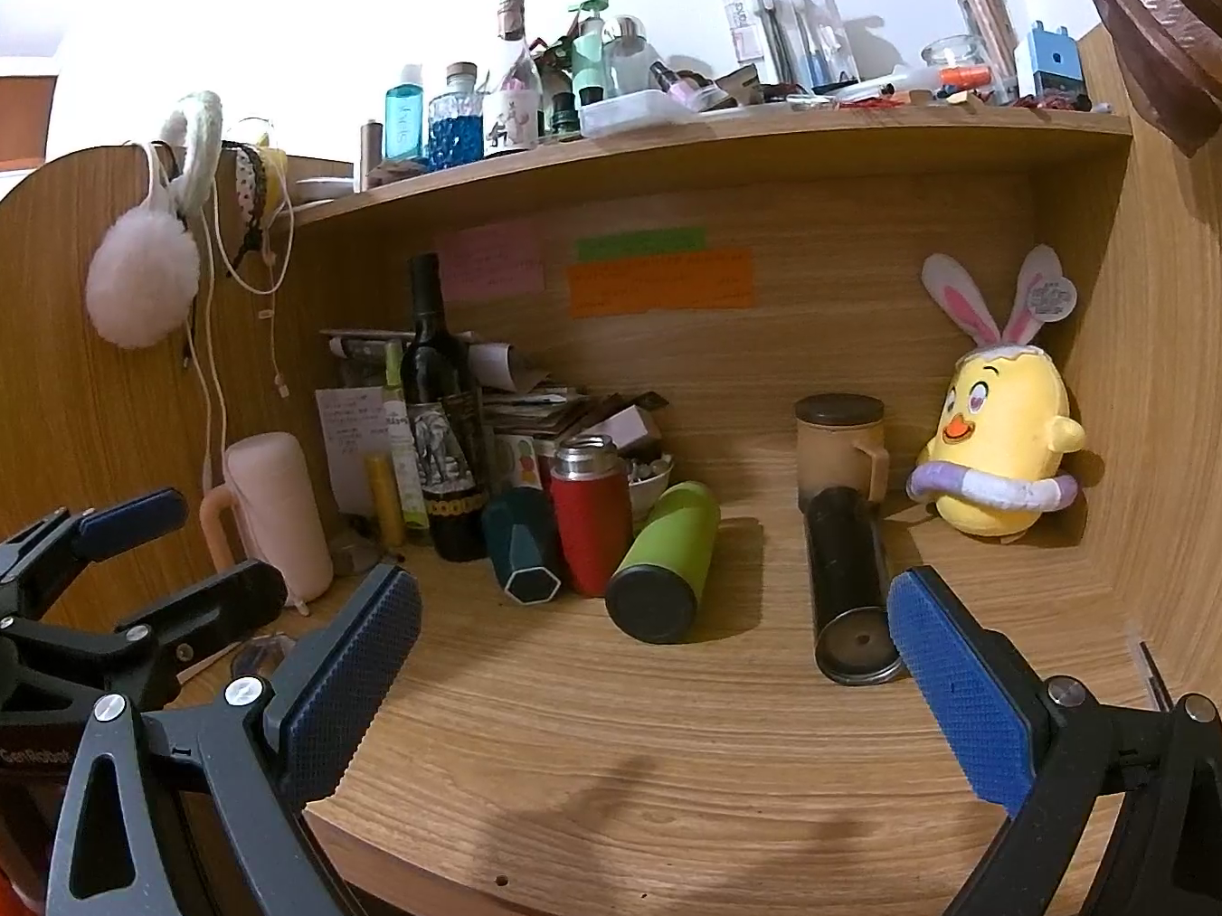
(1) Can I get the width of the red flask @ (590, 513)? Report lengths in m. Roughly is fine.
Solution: Around 0.06 meters, I'd say.
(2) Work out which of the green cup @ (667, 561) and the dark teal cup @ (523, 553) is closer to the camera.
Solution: Should be the green cup.
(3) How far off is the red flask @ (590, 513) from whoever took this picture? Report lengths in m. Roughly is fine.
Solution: That's 0.42 meters.
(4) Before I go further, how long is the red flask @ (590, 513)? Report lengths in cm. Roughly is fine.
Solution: close to 13 centimeters
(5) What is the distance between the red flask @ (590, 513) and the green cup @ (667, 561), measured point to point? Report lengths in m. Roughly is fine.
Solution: About 0.08 meters, straight-line.
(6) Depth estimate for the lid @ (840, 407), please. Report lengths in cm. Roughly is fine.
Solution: Around 52 centimeters.
